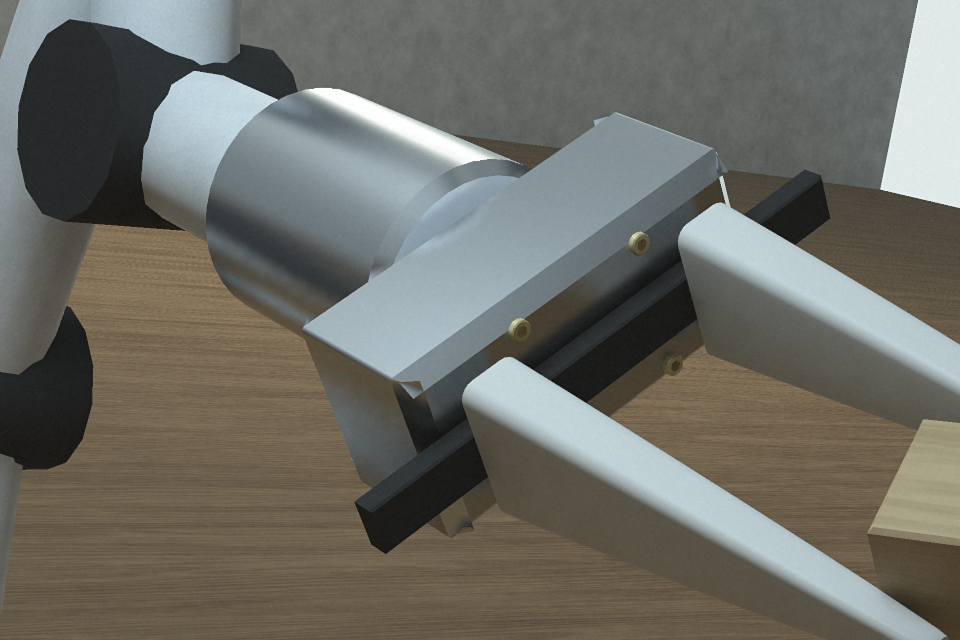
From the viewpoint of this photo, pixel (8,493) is 67.2 centimeters away.
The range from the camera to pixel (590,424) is 42.1 centimeters.
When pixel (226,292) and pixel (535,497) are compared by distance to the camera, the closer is pixel (535,497).
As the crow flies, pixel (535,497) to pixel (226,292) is 173.0 centimeters.
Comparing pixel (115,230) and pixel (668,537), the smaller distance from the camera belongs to pixel (668,537).
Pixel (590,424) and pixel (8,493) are 30.2 centimeters apart.
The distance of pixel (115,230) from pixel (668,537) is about 210.6 centimeters.
